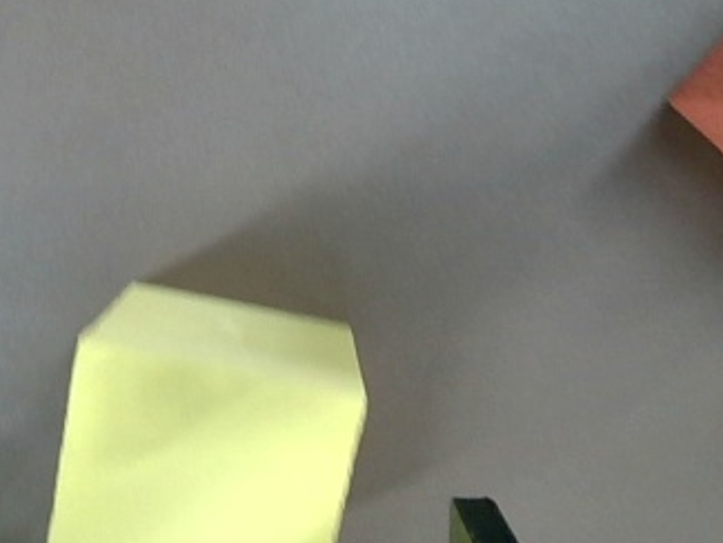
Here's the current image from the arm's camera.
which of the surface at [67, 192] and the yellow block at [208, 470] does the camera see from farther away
surface at [67, 192]
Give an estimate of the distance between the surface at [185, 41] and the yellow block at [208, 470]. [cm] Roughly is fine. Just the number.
11
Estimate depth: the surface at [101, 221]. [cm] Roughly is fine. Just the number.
23
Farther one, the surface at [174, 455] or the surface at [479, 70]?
surface at [479, 70]
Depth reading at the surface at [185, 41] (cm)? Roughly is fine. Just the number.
22
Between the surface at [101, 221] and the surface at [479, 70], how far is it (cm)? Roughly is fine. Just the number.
11
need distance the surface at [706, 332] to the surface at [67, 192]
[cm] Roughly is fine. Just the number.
18
